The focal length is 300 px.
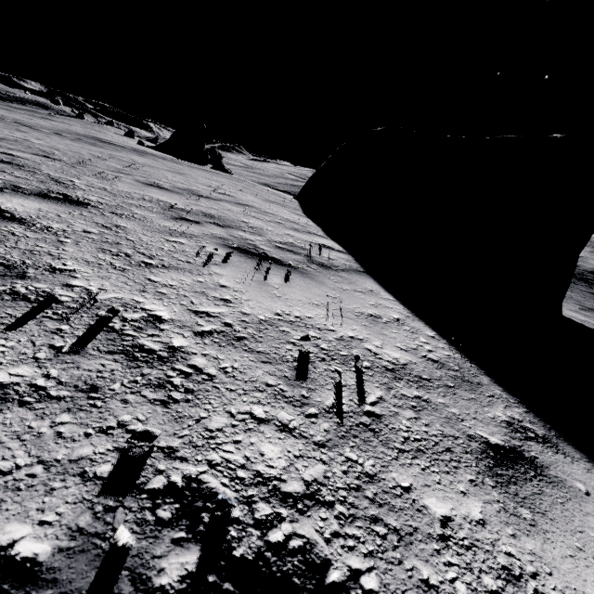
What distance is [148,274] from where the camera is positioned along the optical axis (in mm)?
2150

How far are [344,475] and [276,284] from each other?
1884mm

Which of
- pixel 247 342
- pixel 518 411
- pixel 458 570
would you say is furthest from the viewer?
pixel 518 411

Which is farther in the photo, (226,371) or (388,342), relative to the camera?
(388,342)

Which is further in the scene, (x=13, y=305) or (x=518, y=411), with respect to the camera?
(x=518, y=411)

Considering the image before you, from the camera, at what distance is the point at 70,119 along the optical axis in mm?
47812

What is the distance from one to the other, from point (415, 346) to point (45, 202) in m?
3.88

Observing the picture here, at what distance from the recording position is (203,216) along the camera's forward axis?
15.1 ft

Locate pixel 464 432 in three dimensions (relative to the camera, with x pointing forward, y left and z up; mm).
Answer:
(1490, -841, -682)

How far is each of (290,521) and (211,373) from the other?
68cm

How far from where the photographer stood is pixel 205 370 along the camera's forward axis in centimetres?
135

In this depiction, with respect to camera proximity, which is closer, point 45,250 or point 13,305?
point 13,305

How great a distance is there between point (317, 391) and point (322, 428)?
23 cm

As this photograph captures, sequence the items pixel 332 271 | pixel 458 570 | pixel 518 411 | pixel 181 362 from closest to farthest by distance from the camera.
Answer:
pixel 458 570, pixel 181 362, pixel 518 411, pixel 332 271

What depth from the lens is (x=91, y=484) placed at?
0.80 meters

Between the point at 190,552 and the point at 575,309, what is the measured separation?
3768 cm

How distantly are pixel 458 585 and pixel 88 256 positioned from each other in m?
2.60

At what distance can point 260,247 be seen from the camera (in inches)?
153

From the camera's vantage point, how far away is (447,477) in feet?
3.90

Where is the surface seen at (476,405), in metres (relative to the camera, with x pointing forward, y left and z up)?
(1.78, -1.07, -0.65)

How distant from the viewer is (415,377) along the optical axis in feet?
6.12

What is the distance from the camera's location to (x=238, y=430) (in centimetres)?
110

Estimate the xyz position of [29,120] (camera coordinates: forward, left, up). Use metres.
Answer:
(20.78, 18.74, 12.37)
